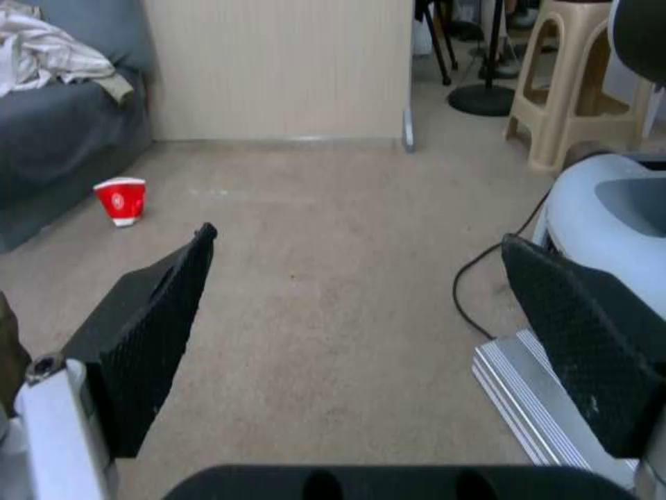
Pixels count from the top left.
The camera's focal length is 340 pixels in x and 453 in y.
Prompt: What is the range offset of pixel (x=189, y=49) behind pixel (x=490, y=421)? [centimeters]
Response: Just about 87.6 centimetres.

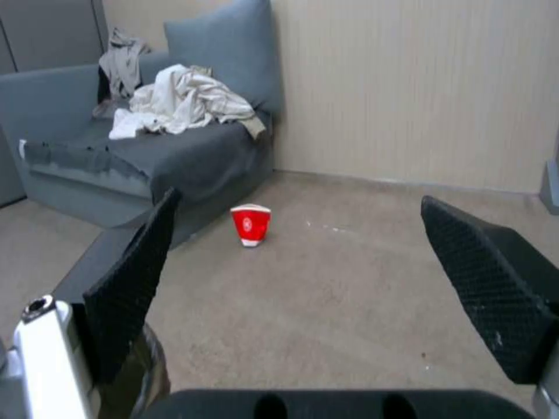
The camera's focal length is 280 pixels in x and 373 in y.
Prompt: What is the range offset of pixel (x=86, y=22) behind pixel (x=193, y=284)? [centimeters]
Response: Just about 98.0 centimetres.

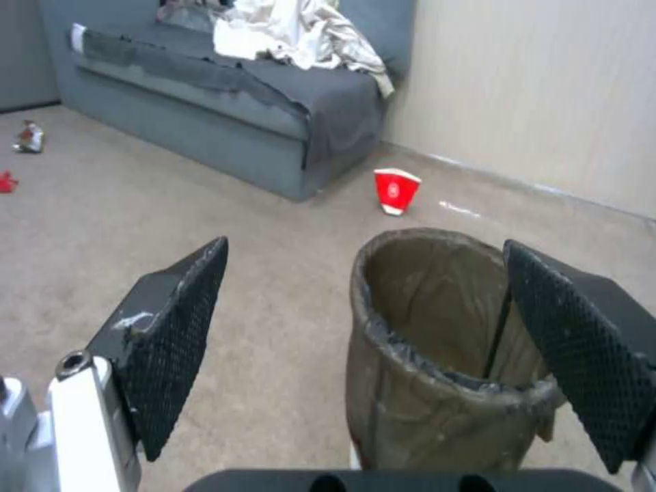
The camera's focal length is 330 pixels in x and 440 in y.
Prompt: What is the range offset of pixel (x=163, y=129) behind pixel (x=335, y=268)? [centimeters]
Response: Just about 43.0 centimetres.

